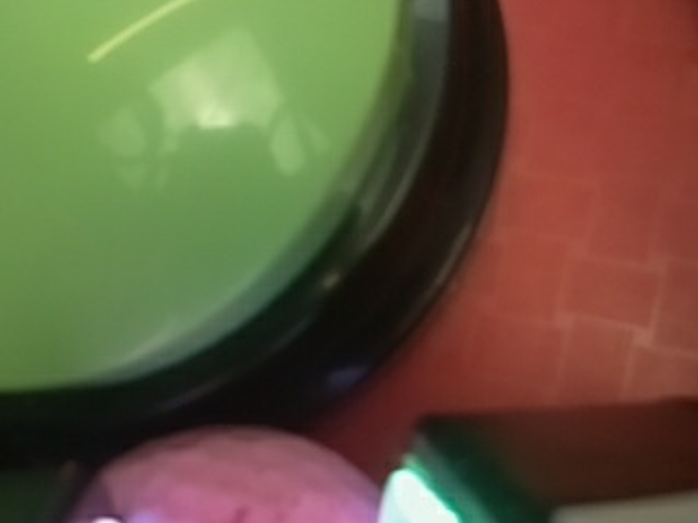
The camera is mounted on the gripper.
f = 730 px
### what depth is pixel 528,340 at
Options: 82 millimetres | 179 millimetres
82 millimetres

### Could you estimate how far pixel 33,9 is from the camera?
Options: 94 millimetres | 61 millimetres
61 millimetres

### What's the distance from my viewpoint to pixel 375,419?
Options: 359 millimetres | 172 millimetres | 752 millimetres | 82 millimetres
82 millimetres

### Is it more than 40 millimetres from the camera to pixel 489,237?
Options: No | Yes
Yes

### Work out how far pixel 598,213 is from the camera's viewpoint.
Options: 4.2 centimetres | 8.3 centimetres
8.3 centimetres

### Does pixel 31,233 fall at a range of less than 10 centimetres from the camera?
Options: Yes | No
Yes

